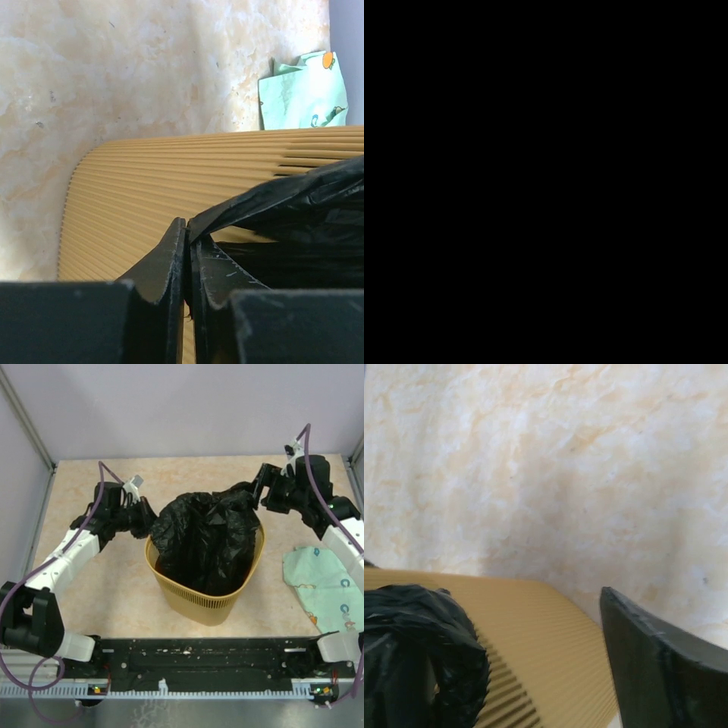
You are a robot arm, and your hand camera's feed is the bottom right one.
For alignment with the bin located at (546, 637), the direction of travel is right.
Measured against the claw, the bag located at (364, 644) lies left.
Ignoring sideways offset, the bin located at (546, 637) is ahead of the fingertips along the tool axis by 4.9 centimeters.
